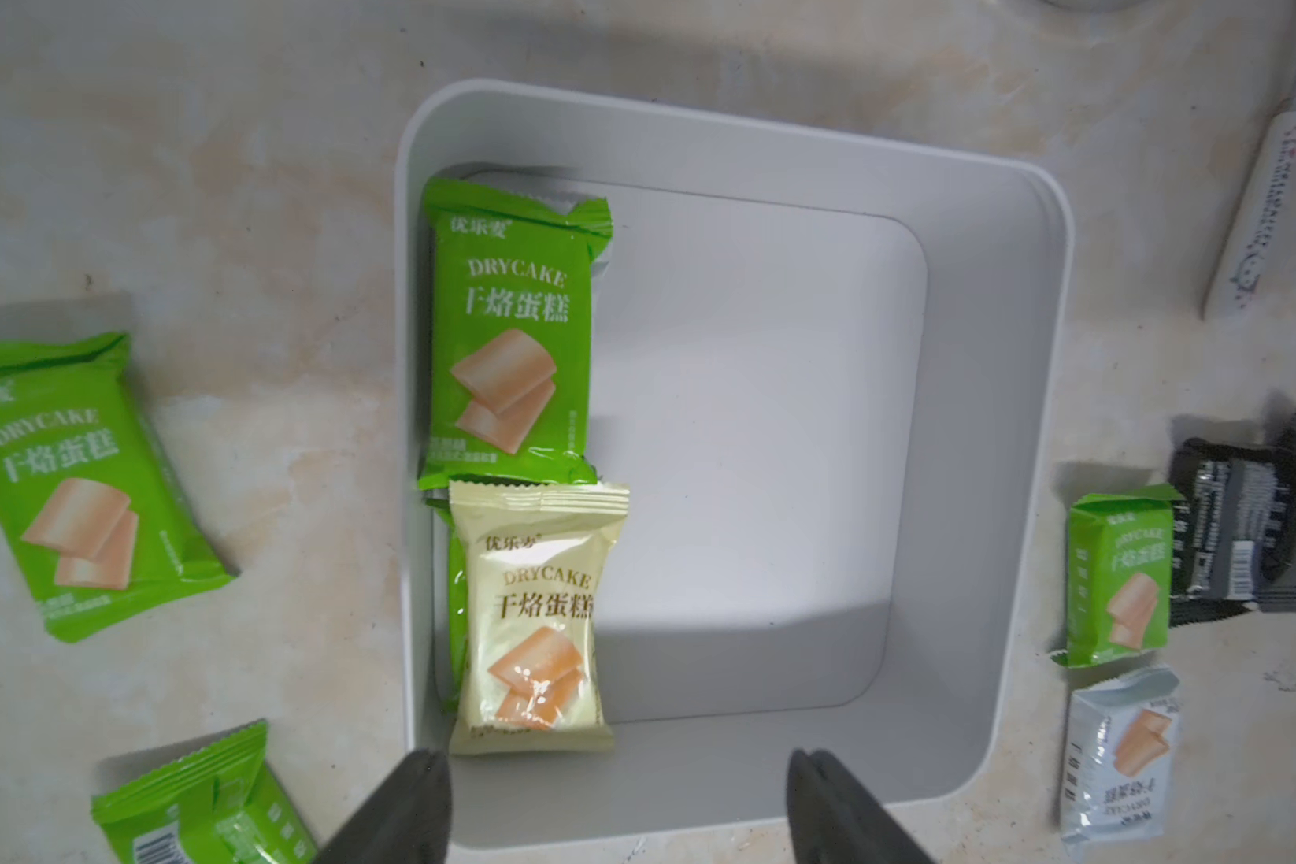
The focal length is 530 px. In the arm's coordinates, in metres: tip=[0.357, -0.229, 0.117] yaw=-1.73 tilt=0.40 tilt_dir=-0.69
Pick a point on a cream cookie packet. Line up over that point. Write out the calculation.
Cream cookie packet: pixel (536, 621)
Going straight down, the gripper lands at: (551, 606)
Offset right in the picture: about -0.004 m
Offset up in the picture: about -0.005 m
Picture right, in the arm's axes = (cos(yaw), sin(yaw)) = (cos(-1.73), sin(-1.73)) = (-0.159, -0.987)
Picture up, in the arm's axes = (-sin(yaw), cos(yaw)) = (0.987, -0.159)
Move = offset right * picture right + offset up * picture up = -0.004 * (-0.159, -0.987) + (-0.005) * (0.987, -0.159) = (-0.004, 0.005) m
Goal = tip + move = (0.357, -0.229) + (-0.004, 0.005) = (0.353, -0.224) m
Length of the move = sqrt((-0.004)^2 + 0.005^2) = 0.006 m
Lined up before the move (within 0.02 m)? 0.006 < 0.02, so yes
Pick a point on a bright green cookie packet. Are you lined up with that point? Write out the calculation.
Bright green cookie packet: pixel (509, 334)
Going straight down, the gripper lands at: (551, 606)
Offset right in the picture: about -0.011 m
Offset up in the picture: about 0.075 m
Picture right, in the arm's axes = (cos(yaw), sin(yaw)) = (cos(-1.73), sin(-1.73)) = (-0.159, -0.987)
Picture up, in the arm's axes = (-sin(yaw), cos(yaw)) = (0.987, -0.159)
Move = offset right * picture right + offset up * picture up = -0.011 * (-0.159, -0.987) + 0.075 * (0.987, -0.159) = (0.076, -0.001) m
Goal = tip + move = (0.357, -0.229) + (0.076, -0.001) = (0.433, -0.230) m
Length of the move = sqrt(0.076^2 + (-0.001)^2) = 0.076 m
Lined up (within 0.02 m)? 0.076 >= 0.02, so no
